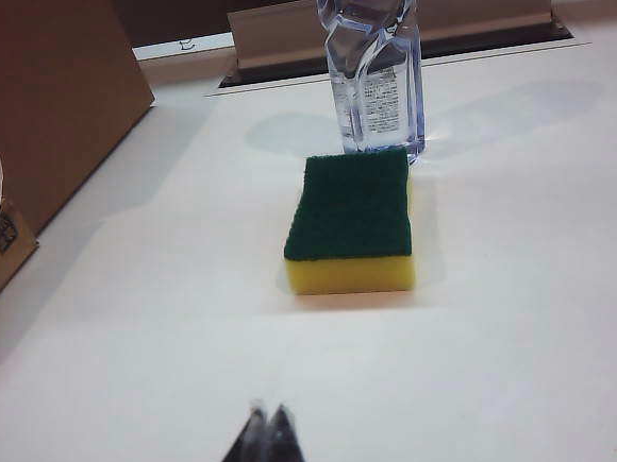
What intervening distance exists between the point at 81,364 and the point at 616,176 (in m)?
0.335

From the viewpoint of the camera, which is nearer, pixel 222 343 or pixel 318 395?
pixel 318 395

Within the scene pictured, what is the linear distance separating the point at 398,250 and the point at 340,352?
5.9 cm

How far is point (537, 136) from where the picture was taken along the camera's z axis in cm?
34.9

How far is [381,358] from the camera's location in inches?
9.18

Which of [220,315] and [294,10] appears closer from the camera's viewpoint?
[220,315]

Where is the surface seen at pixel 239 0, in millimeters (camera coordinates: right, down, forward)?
(-86, -290, 609)

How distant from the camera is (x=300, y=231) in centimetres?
27.5

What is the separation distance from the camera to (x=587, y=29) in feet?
1.541

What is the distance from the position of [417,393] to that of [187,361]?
0.392ft

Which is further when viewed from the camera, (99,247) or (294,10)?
(294,10)

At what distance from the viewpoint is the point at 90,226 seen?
0.381 m

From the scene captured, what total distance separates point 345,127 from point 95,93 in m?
0.251

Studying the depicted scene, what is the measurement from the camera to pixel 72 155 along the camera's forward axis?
421 mm

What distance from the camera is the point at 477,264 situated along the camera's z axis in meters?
0.265

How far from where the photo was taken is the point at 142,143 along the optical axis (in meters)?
0.484

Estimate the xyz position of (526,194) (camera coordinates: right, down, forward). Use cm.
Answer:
(13.6, -2.3, 30.2)

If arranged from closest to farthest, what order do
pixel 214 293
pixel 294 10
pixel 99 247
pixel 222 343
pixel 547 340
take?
pixel 547 340
pixel 222 343
pixel 214 293
pixel 99 247
pixel 294 10

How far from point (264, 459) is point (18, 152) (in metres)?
0.297

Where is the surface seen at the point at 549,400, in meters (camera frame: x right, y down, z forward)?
(0.100, 0.071, 0.200)

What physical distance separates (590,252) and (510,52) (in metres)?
0.283

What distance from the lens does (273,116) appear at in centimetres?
46.8

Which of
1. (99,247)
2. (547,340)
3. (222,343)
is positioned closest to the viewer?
(547,340)
